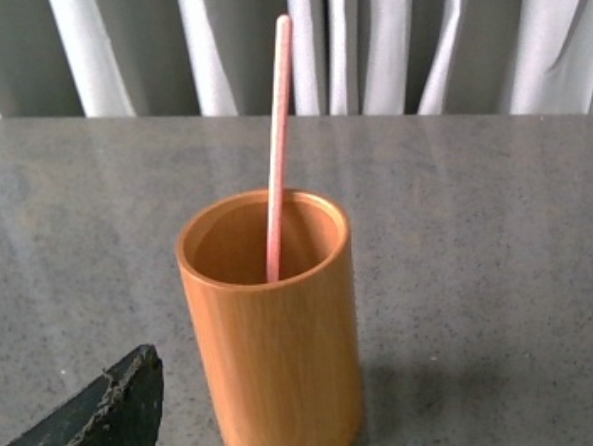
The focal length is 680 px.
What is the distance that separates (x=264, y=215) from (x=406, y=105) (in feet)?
1.289

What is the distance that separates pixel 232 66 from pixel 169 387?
38.5 centimetres

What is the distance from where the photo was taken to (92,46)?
70.7 centimetres

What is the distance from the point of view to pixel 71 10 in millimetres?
687

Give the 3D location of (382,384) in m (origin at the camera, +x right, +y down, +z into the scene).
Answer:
(0.052, 0.097, 0.403)

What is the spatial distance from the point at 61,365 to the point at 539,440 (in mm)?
296

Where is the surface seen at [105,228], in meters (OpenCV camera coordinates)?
(-0.154, 0.005, 0.574)

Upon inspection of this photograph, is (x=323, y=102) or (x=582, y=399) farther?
(x=323, y=102)

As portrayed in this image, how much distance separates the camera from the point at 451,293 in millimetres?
464

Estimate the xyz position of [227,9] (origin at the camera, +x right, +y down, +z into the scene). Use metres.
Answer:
(-0.067, -0.211, 0.673)

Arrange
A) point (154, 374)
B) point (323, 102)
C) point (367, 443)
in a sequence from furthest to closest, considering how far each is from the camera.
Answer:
1. point (323, 102)
2. point (367, 443)
3. point (154, 374)

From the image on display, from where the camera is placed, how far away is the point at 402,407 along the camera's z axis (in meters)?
0.387

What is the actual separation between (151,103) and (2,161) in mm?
162

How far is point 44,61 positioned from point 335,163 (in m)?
0.358

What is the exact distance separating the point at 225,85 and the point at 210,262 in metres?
0.404

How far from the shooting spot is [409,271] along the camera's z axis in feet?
1.609

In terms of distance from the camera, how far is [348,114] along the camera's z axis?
2.332ft

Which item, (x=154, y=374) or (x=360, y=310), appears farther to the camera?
(x=360, y=310)

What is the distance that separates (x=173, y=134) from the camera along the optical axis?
70.7cm

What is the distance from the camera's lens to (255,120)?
71.9cm

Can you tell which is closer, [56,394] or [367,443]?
[367,443]

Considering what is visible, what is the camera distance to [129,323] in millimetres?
474

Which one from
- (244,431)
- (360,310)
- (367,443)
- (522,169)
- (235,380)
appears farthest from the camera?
(522,169)
